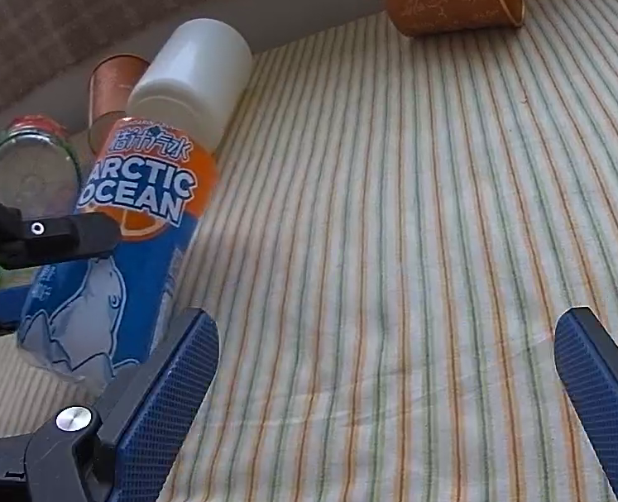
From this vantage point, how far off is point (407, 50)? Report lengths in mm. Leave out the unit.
330
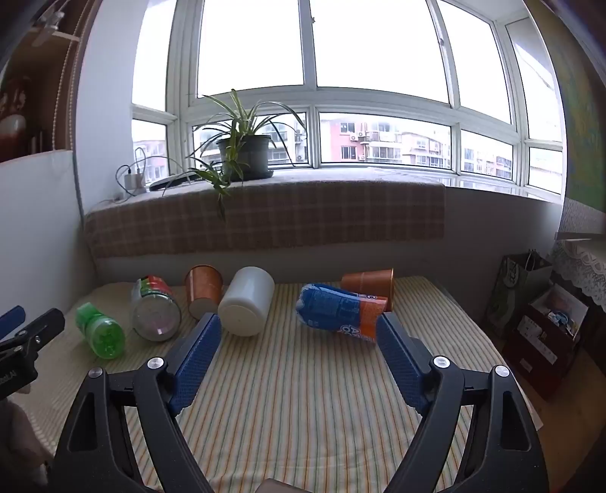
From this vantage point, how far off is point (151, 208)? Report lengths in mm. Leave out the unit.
433
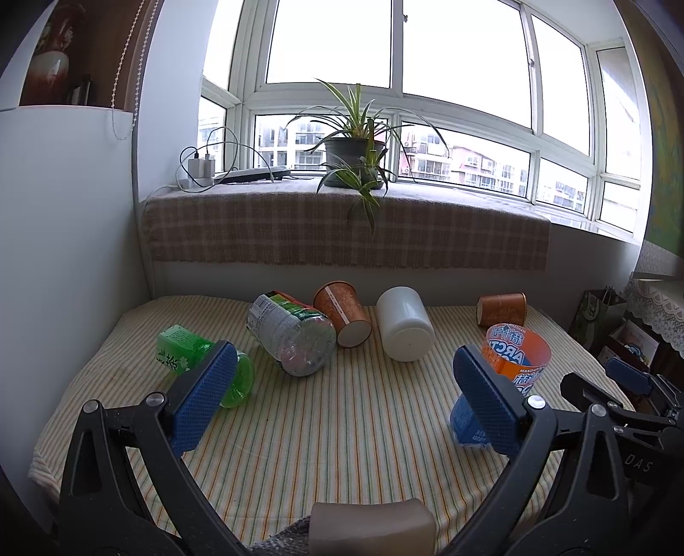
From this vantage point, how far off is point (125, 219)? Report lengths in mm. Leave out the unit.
377
